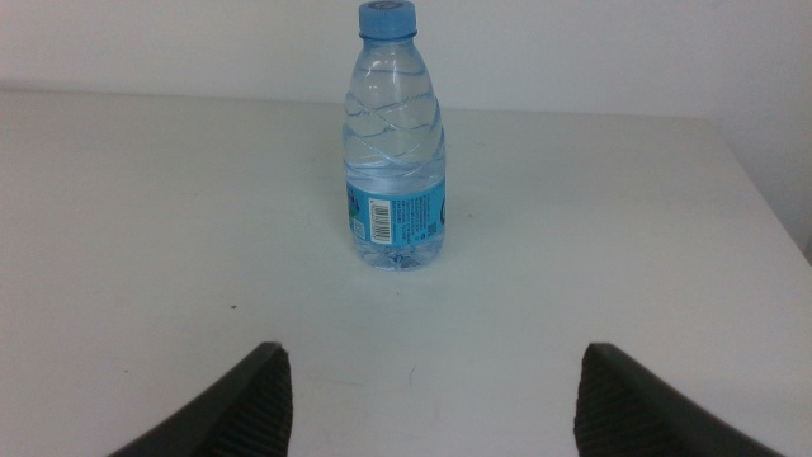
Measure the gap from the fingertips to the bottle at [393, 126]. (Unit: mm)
Looks like 232 mm.
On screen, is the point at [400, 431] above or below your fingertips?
The point at [400, 431] appears below the fingertips in the image.
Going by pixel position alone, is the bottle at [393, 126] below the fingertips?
No.
